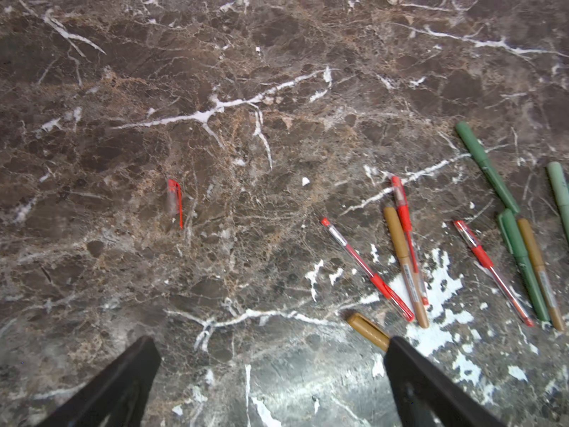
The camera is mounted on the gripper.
Of the spot at pixel (482, 22) and the marble table at (269, 55), the lower depth value goes to the marble table at (269, 55).
Relative to the camera, the spot at pixel (301, 300) sits at a depth of 27.2 cm.
The distance separating the spot at pixel (329, 79) and the marble table at (269, 55) is roughly 8.5 cm.
